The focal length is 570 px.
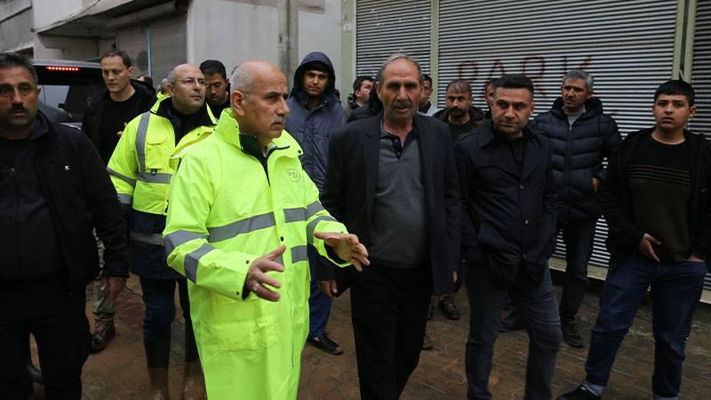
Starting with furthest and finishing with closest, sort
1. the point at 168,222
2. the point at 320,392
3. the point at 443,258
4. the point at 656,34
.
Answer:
the point at 656,34 → the point at 320,392 → the point at 443,258 → the point at 168,222

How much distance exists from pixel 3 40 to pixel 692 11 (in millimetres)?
24057

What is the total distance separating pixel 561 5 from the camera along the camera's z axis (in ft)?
20.6

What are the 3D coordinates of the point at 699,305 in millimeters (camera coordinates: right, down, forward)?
(3259, 999, 5414)

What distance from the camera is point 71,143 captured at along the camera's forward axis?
293 centimetres

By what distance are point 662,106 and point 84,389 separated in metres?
4.35

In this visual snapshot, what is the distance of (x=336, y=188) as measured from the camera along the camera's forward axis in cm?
333

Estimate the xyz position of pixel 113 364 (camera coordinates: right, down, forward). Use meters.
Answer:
(-1.89, 1.28, 4.46)

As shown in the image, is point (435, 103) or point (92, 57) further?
point (92, 57)

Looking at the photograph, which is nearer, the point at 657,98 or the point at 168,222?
the point at 168,222

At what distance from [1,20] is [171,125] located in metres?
23.2

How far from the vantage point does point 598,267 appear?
612cm

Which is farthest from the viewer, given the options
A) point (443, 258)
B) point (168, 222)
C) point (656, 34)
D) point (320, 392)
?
point (656, 34)

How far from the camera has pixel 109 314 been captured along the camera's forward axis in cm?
480

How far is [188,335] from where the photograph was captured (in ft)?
12.5

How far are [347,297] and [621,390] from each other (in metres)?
2.87

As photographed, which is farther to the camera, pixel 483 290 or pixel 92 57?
pixel 92 57

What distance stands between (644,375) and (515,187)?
6.83ft

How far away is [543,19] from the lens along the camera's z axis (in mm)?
6441

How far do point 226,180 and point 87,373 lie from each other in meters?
2.84

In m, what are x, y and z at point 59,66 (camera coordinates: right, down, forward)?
(-3.43, -1.55, 6.63)

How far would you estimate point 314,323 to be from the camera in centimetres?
478

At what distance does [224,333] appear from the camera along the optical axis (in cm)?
226
